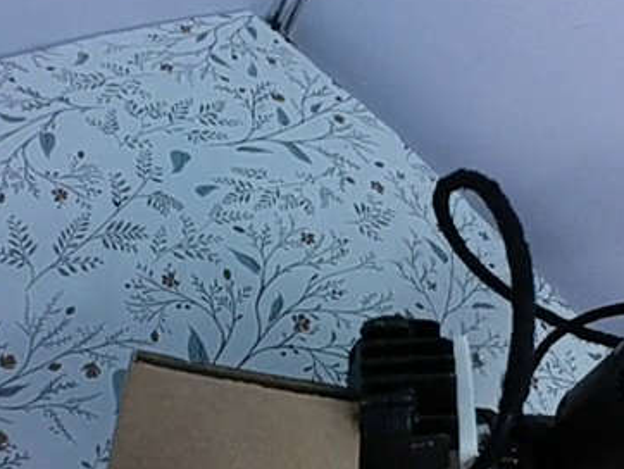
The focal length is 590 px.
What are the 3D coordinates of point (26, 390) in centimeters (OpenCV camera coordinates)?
(-17.8, 9.5, 32.7)

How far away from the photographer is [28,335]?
351 mm

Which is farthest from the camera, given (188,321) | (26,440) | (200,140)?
(200,140)

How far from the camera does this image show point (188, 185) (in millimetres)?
499

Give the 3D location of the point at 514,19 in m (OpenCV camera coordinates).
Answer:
(0.229, -0.245, 0.612)

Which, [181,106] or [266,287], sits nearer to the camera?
[266,287]

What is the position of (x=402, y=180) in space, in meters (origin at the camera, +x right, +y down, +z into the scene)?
(0.099, -0.060, 0.637)

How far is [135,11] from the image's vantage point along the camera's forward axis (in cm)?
60.5

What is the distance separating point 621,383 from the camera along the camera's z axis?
0.179 m

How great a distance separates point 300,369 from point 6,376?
0.209 meters

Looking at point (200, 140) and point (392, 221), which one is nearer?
point (200, 140)

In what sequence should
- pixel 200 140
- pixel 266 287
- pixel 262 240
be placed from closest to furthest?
pixel 266 287
pixel 262 240
pixel 200 140

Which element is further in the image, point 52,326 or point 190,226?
point 190,226

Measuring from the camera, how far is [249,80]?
64.1 cm

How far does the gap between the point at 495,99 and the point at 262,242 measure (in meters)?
0.353

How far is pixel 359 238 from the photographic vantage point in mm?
545

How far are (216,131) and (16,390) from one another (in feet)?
1.047

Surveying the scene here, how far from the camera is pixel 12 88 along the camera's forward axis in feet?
1.592

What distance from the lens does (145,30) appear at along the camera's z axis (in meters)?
0.626

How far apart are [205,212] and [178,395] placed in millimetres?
356

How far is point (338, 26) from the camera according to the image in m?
0.764

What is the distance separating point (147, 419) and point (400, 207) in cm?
49.2

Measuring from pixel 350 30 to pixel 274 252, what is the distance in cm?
40.0
